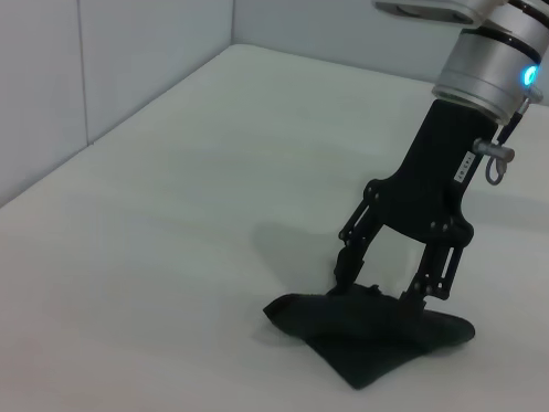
the spot at x=260, y=232 vs the spot at x=170, y=154 closest: The spot at x=260, y=232
depth of the spot at x=3, y=204: 62 centimetres
the grey wall at pixel x=86, y=43 observed depth: 67 centimetres
camera-to-spot at x=476, y=223 distance: 67 centimetres
